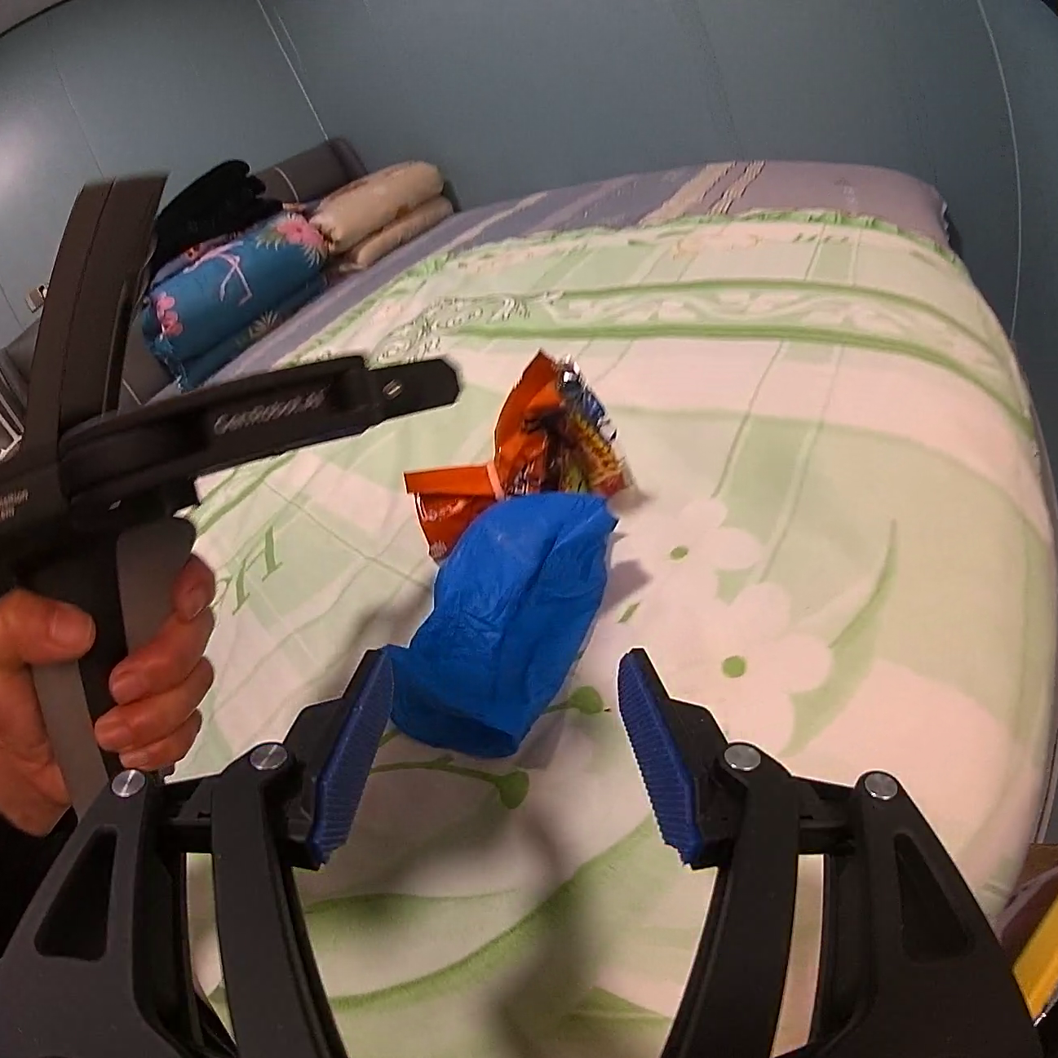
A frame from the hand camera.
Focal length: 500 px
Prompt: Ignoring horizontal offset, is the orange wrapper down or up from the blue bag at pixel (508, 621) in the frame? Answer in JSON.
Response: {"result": "up"}

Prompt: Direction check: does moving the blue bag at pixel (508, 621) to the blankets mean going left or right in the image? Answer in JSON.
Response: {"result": "left"}

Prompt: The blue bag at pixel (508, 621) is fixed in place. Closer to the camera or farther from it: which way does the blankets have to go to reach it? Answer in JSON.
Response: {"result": "closer"}

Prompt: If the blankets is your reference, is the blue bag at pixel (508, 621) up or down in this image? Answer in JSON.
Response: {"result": "down"}

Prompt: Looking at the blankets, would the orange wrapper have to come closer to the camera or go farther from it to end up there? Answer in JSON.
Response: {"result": "farther"}

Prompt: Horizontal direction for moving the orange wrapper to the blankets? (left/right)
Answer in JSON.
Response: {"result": "left"}

